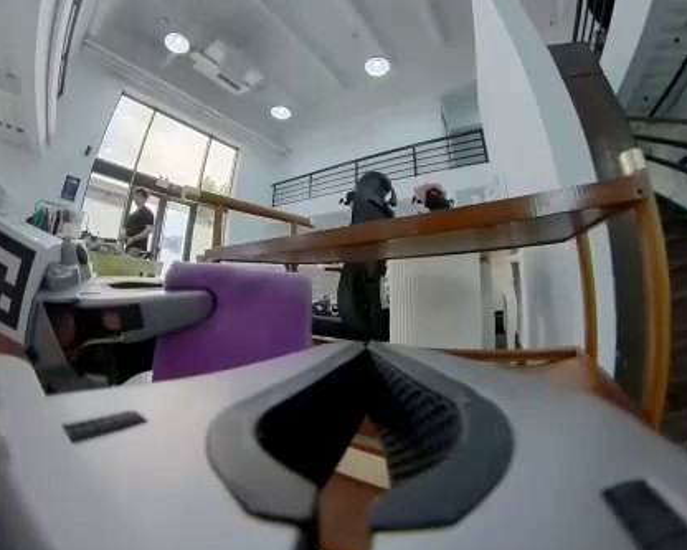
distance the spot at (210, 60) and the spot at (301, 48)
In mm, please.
1916

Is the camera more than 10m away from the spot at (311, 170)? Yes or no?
no

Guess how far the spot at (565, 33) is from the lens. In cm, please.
226.6

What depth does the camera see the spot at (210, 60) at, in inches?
138.0

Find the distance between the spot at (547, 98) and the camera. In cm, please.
41.5

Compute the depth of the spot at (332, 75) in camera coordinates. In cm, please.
460.2

